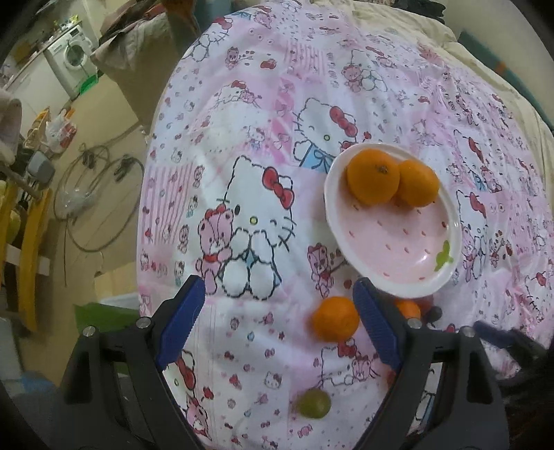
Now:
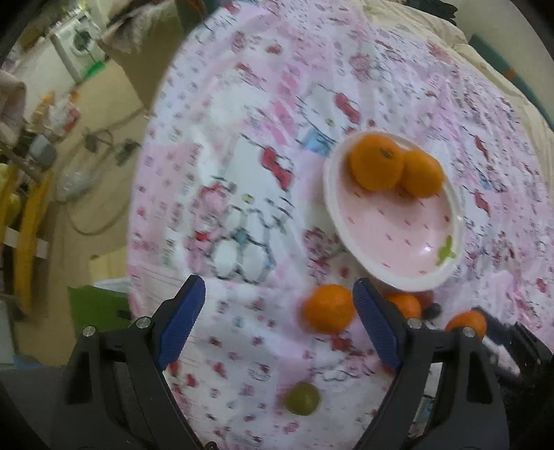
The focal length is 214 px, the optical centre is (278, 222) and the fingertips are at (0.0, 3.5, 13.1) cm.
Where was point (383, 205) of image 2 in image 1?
[381, 217]
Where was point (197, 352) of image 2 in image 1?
[212, 366]
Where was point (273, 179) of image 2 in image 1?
[275, 199]
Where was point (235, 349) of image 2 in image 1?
[249, 361]
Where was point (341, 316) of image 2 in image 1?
[346, 325]
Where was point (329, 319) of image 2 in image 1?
[335, 328]
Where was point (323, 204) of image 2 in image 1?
[324, 220]
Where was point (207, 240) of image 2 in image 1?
[216, 261]
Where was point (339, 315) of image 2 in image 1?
[344, 324]
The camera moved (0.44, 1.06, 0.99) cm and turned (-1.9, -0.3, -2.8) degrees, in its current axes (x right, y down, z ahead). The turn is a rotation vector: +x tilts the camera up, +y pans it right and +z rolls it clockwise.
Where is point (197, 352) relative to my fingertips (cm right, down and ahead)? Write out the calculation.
In image 1: (212, 366)
Lens distortion: large, but it has little effect on this depth
With the camera's turn undone = (212, 366) rotated by (1.9, 0.3, 2.8) degrees = (208, 352)
Parallax in x = 208 - 197 = 11 px
Pixels from centre = 208 - 278 = -70 px
Depth = (focal length * move right - pixels from centre * move ahead) / parallax = (214 * 0.44 - (-70) * 0.99) / 11 = (94.16 - (-69.3)) / 11 = 163.46 / 11 = 14.9 cm
Right of the camera ≈ -7.0 cm
Down from the camera ≈ 11.2 cm
From the fingertips = (right, down, depth) - fingertips = (-7.0, 11.2, 14.9) - (0.0, 3.5, 13.1) = (-7.0, 7.7, 1.8) cm
Between the fingers? no
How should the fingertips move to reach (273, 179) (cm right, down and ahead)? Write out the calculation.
In image 1: (275, 199)
Lens distortion: small
With the camera's turn undone = (275, 199) rotated by (1.9, 0.3, 2.8) degrees = (277, 192)
Parallax in y = 192 - 179 = 13 px
Pixels from centre = 192 - 222 = -30 px
Depth = (focal length * move down - pixels from centre * move ahead) / parallax = (214 * 1.06 - (-30) * 0.99) / 13 = (226.84 - (-29.7)) / 13 = 256.54 / 13 = 19.7 cm
Right of the camera = (x - centre x) * depth / focal length = (273 - 278) * 19.7 / 214 = -0.5 cm
Down from the camera = (y - centre y) * depth / focal length = (179 - 222) * 19.7 / 214 = -4.0 cm
From the fingertips = (right, down, depth) - fingertips = (-0.5, -4.0, 19.7) - (0.0, 3.5, 13.1) = (-0.5, -7.5, 6.6) cm
Between the fingers? no
